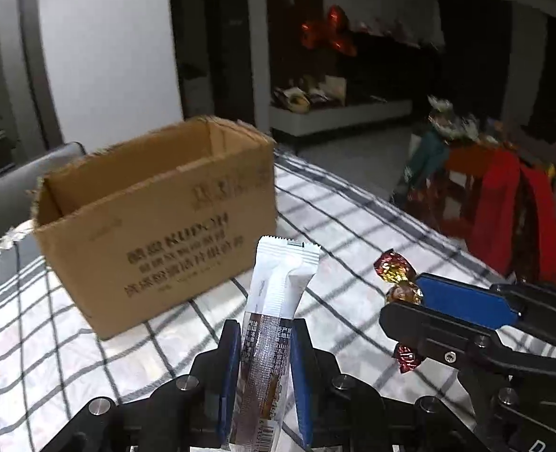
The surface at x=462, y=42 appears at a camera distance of 116 inches.
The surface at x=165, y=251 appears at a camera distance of 10 inches.
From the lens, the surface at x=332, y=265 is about 14 inches away.
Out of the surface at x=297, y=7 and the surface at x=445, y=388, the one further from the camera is the surface at x=297, y=7.
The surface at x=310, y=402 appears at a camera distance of 3 inches.
